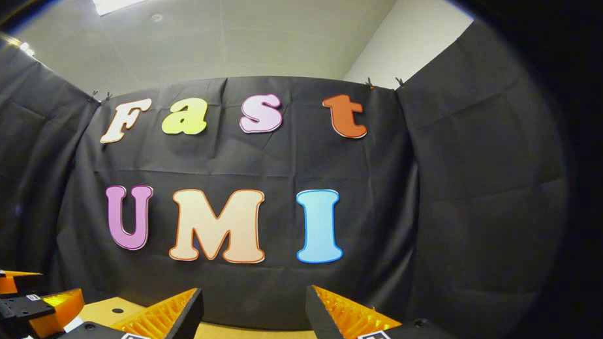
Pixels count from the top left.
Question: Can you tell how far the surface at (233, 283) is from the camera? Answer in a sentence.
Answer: The z-distance from the camera to the surface at (233, 283) is 24.5 in.

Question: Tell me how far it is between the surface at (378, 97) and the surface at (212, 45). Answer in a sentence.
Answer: The distance separating the surface at (378, 97) and the surface at (212, 45) is roughly 75.6 in.

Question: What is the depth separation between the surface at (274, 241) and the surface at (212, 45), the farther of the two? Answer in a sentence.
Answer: Subtracting the depth of the surface at (274, 241) from that of the surface at (212, 45) gives 44.1 in.

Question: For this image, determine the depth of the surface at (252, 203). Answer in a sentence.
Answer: The surface at (252, 203) appears at a camera distance of 29.8 in.

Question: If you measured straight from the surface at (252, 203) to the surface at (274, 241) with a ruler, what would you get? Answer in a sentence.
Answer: Taking depth into account, the surface at (252, 203) and the surface at (274, 241) are 7.1 in apart.

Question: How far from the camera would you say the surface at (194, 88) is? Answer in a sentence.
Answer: In camera coordinates, the surface at (194, 88) has a depth of 38.1 in.

